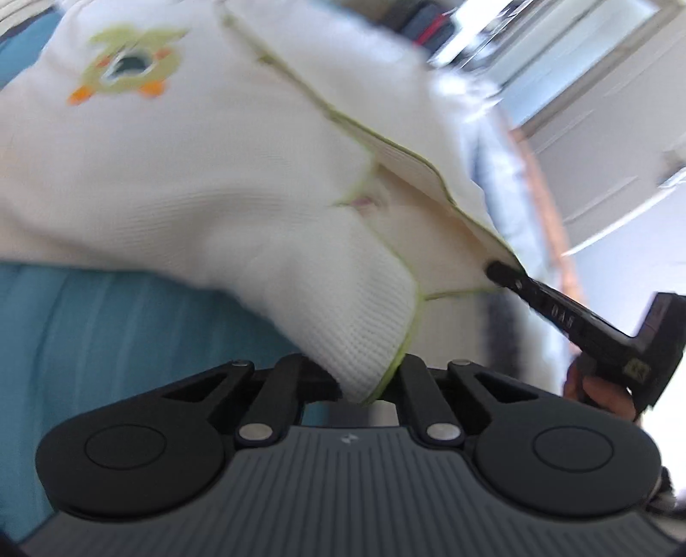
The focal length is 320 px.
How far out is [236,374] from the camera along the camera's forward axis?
85mm

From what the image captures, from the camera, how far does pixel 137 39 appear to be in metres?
0.19

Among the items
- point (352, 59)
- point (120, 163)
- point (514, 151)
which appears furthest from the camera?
point (514, 151)

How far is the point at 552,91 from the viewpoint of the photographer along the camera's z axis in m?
1.99

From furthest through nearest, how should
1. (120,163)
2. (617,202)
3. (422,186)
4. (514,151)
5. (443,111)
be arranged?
(617,202) > (514,151) > (443,111) > (422,186) > (120,163)

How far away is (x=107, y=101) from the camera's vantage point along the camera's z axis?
0.16m

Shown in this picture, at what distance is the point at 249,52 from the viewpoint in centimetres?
25.0

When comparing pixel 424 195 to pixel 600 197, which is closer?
pixel 424 195

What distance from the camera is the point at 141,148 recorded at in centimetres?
15.8

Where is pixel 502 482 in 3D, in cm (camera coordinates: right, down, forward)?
(2.7, 3.8, 4.2)

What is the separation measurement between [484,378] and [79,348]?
17.5cm

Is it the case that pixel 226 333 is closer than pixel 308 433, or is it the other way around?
pixel 308 433

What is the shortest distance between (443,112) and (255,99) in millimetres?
290

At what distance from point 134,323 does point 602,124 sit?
1.93 m

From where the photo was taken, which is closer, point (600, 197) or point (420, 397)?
point (420, 397)

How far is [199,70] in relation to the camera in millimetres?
212

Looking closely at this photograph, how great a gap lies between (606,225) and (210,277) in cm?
169.7

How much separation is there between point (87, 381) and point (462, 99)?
0.65m

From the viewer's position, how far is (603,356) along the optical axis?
0.542 feet

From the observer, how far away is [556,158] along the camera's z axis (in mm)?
1408

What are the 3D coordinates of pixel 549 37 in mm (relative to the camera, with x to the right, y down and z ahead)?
(1621, -1849, 1653)

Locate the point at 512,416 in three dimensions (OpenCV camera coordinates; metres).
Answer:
(0.038, 0.034, 0.060)

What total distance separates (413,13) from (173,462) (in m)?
1.38
